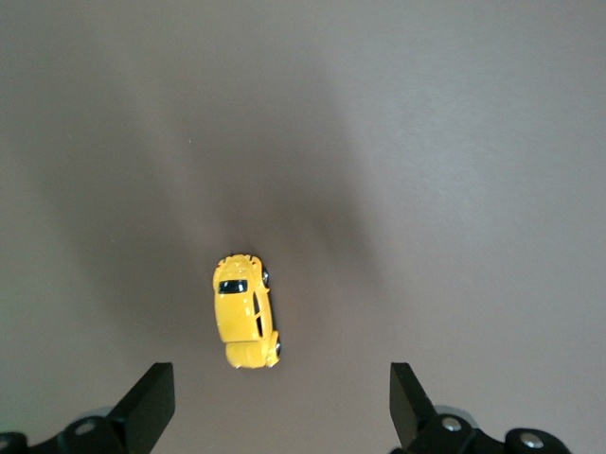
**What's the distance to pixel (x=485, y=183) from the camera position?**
11.1 in

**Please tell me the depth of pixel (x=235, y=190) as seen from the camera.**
12.5 in

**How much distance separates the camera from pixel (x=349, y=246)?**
12.3 in

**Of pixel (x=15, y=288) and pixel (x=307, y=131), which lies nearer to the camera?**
pixel (x=307, y=131)

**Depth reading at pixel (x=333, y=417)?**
13.9 in

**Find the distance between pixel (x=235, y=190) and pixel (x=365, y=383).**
8.4 in

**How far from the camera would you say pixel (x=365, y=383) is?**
13.3 in

